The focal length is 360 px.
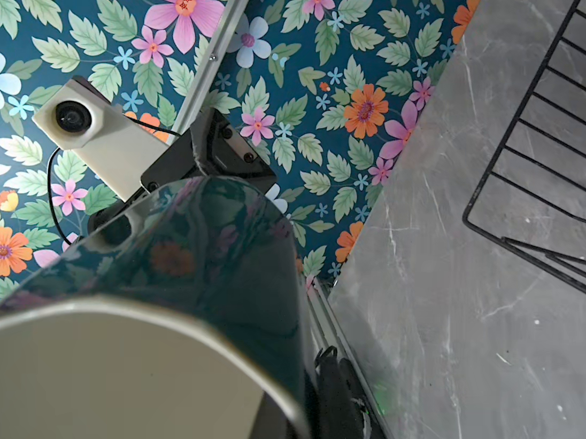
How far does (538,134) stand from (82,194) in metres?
0.728

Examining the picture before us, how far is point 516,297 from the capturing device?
0.397m

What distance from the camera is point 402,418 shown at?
492mm

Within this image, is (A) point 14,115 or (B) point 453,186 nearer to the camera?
(B) point 453,186

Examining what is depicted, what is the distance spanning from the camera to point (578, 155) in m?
0.375

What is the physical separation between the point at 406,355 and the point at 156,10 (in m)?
0.640

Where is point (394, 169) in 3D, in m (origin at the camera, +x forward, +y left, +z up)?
(0.679, -0.197, 0.094)

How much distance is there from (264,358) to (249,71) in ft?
2.119

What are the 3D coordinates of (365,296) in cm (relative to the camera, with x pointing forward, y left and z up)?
(63.8, -12.7, -11.9)

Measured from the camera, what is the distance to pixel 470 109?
1.783 ft

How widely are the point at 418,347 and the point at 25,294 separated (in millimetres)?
502

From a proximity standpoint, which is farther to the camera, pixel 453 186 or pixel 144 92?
pixel 144 92

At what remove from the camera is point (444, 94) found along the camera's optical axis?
2.011 ft

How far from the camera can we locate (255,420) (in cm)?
7.6

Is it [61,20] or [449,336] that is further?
[61,20]

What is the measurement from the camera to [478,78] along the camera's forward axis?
1.799ft

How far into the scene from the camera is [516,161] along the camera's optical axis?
0.445 meters
